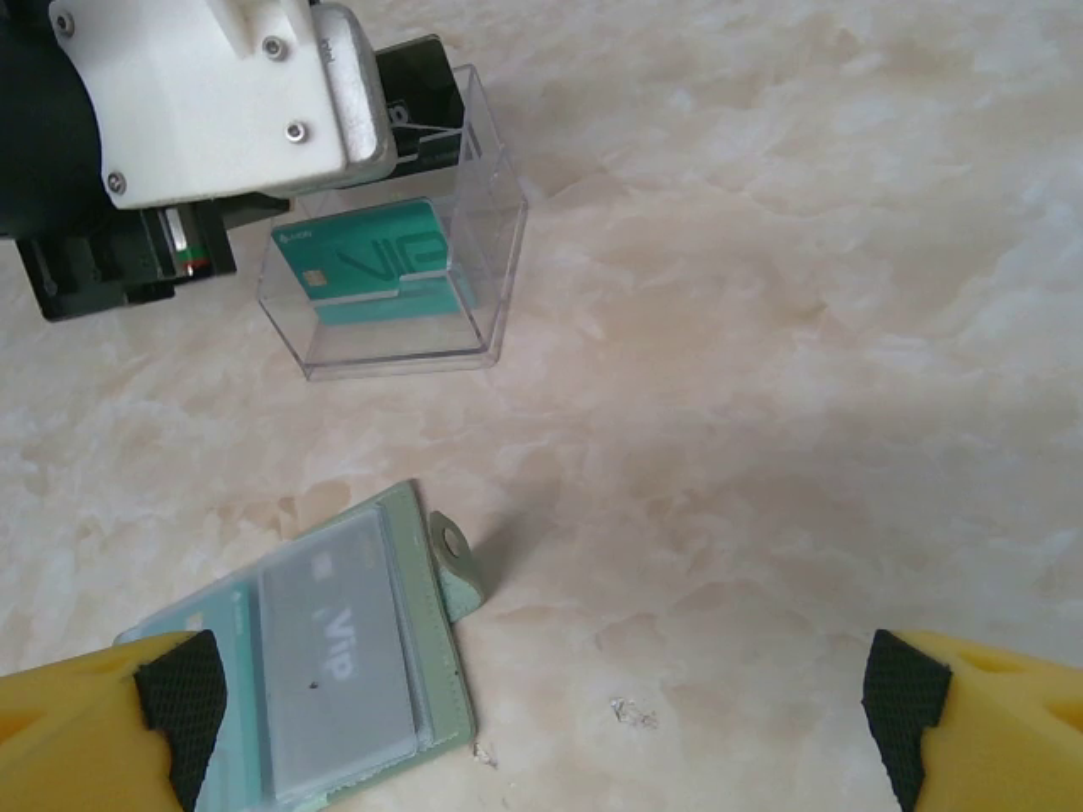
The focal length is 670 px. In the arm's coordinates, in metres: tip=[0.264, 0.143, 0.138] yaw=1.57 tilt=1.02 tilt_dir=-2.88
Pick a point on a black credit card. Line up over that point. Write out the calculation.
Black credit card: at (423, 93)
Where the gripper would land: (711, 730)
Gap right in the image ≈ -0.080 m
Gap up in the image ≈ 0.252 m
Image right, in the arm's axes = (cos(yaw), sin(yaw)) = (cos(1.57), sin(1.57)) = (0.001, 1.000)
Image up, in the arm's axes = (-sin(yaw), cos(yaw)) = (-1.000, 0.001)
Move = gap right · image right + gap up · image up = -0.080 · (0.001, 1.000) + 0.252 · (-1.000, 0.001) = (-0.252, -0.080) m
Target = tip + move = (0.264, 0.143) + (-0.252, -0.080) = (0.012, 0.063) m
Length of the move = √((-0.252)² + (-0.080)²) = 0.264 m
Lined up to begin with (within 0.02 m)? 0.264 ≥ 0.02, so no
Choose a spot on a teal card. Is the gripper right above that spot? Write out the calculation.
Teal card: at (351, 257)
Where the gripper would land: (711, 730)
Gap right in the image ≈ -0.126 m
Gap up in the image ≈ 0.193 m
Image right, in the arm's axes = (cos(yaw), sin(yaw)) = (cos(1.57), sin(1.57)) = (0.001, 1.000)
Image up, in the arm's axes = (-sin(yaw), cos(yaw)) = (-1.000, 0.001)
Move = gap right · image right + gap up · image up = -0.126 · (0.001, 1.000) + 0.193 · (-1.000, 0.001) = (-0.193, -0.126) m
Target = tip + move = (0.264, 0.143) + (-0.193, -0.126) = (0.071, 0.017) m
Length of the move = √((-0.193)² + (-0.126)²) = 0.230 m
Lined up (within 0.02 m)? 0.230 ≥ 0.02, so no
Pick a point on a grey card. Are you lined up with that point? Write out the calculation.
Grey card: at (340, 714)
Where the gripper would land: (711, 730)
Gap right in the image ≈ -0.128 m
Gap up in the image ≈ 0.009 m
Image right, in the arm's axes = (cos(yaw), sin(yaw)) = (cos(1.57), sin(1.57)) = (0.001, 1.000)
Image up, in the arm's axes = (-sin(yaw), cos(yaw)) = (-1.000, 0.001)
Move = gap right · image right + gap up · image up = -0.128 · (0.001, 1.000) + 0.009 · (-1.000, 0.001) = (-0.009, -0.128) m
Target = tip + move = (0.264, 0.143) + (-0.009, -0.128) = (0.255, 0.015) m
Length of the move = √((-0.009)² + (-0.128)²) = 0.128 m
Lined up (within 0.02 m)? 0.128 ≥ 0.02, so no
